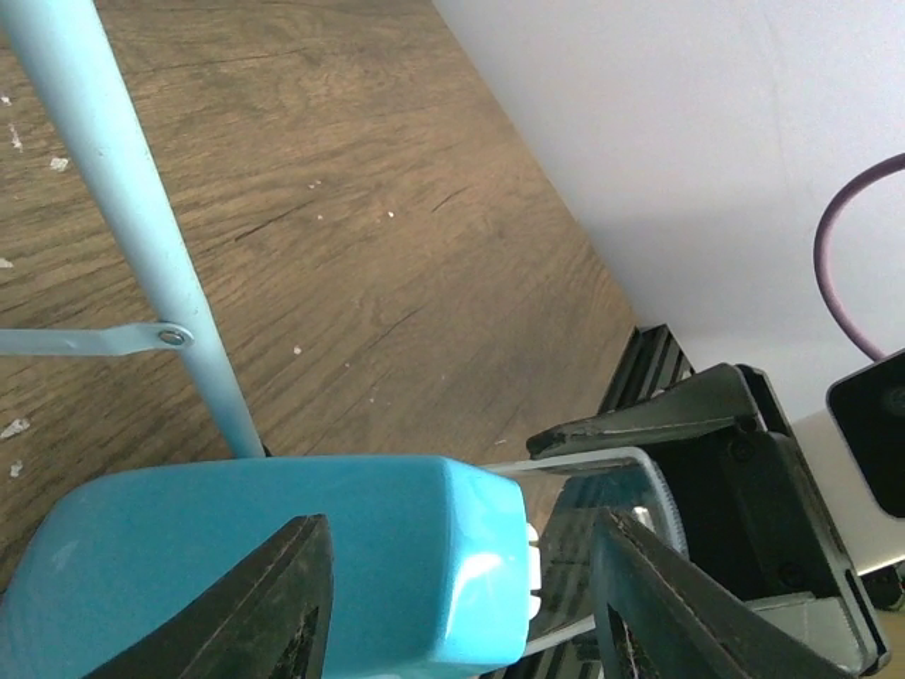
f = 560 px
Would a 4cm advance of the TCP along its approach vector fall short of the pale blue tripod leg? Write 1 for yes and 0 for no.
0
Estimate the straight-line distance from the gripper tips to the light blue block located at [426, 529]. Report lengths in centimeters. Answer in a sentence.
The distance separating the light blue block located at [426, 529] from the fingertips is 1.6cm.
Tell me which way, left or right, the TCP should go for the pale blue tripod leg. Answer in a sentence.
Relative to the end effector, the pale blue tripod leg falls on the left.
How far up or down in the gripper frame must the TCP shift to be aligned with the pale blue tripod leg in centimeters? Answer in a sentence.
The vertical component of the pale blue tripod leg's offset from the gripper axis, in the wrist image, is 7.9cm up.
